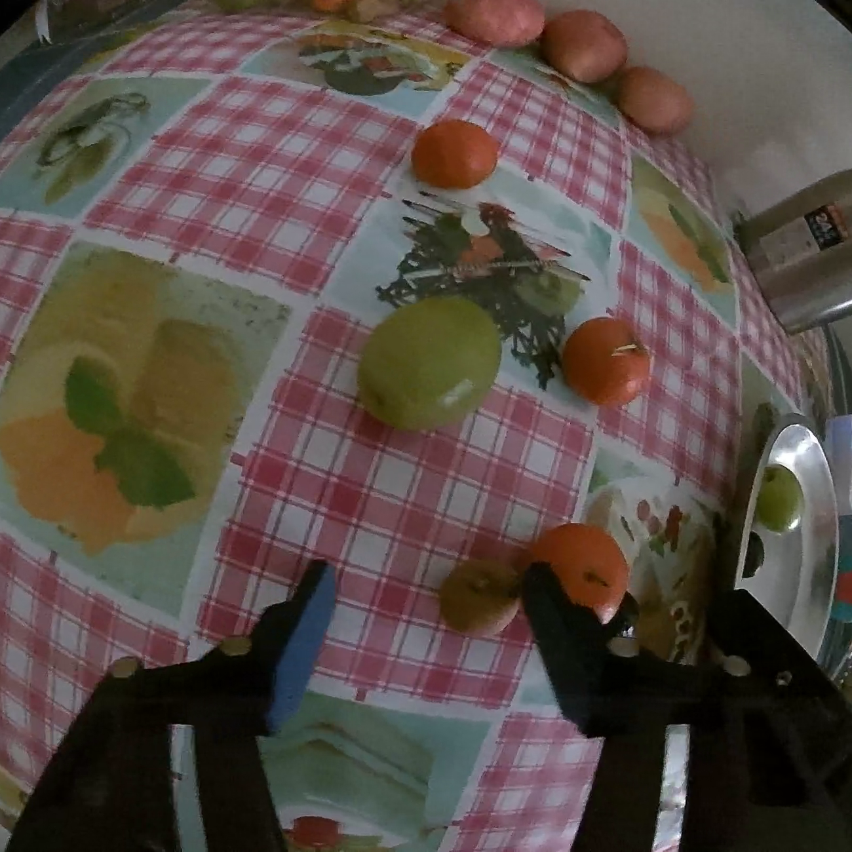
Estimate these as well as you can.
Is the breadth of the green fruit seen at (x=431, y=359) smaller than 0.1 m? yes
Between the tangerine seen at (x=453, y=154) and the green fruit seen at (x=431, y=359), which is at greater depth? The more distant is the tangerine.
